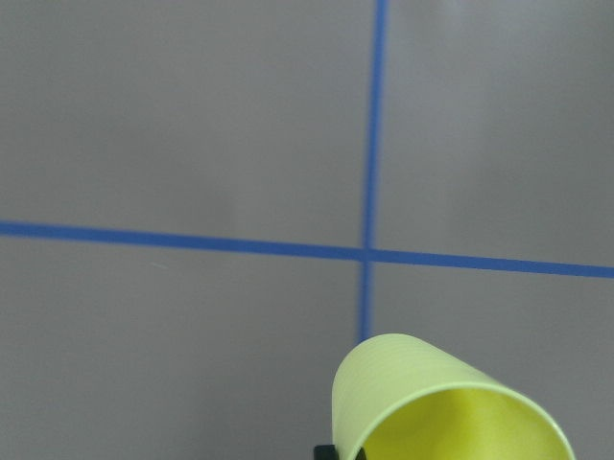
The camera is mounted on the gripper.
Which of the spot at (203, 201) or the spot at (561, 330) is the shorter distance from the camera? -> The spot at (203, 201), it seems.
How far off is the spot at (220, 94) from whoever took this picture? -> Roughly 314 millimeters from the viewpoint.
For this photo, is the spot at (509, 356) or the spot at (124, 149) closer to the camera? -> The spot at (124, 149) is closer.
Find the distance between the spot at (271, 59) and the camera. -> 321 millimeters.
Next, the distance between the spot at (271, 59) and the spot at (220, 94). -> It comes to 45 millimeters.
